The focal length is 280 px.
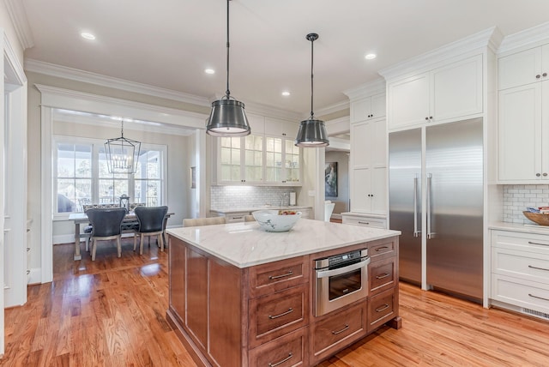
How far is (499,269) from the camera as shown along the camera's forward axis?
110 inches

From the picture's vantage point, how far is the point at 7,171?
2.84 metres

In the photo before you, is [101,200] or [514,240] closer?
[514,240]

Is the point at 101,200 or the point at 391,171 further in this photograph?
the point at 101,200

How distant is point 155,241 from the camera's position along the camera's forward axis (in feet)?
20.8

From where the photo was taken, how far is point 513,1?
7.54ft

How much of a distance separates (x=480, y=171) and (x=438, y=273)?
3.99 ft

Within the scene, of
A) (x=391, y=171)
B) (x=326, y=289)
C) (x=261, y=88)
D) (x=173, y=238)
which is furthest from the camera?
(x=261, y=88)

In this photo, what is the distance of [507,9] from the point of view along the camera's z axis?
94.5 inches

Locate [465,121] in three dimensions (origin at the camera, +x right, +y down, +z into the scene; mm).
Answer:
(2051, -668, 2971)

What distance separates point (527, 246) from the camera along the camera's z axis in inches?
104

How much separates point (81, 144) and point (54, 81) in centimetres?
292

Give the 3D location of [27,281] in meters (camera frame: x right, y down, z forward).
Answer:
(-3.05, 1.21, 3.41)

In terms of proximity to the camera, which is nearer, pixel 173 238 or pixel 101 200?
pixel 173 238

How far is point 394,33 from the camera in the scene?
281 centimetres

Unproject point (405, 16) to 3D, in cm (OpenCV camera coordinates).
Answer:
(120, -153, 253)

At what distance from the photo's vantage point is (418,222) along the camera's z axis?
3.35 meters

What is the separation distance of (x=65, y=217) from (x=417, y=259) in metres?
6.71

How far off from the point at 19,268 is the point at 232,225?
2283 millimetres

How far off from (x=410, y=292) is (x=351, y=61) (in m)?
2.87

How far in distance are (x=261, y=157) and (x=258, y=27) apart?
286cm

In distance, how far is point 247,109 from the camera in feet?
16.8

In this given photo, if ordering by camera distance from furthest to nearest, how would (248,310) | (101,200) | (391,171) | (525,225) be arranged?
(101,200) > (391,171) > (525,225) > (248,310)
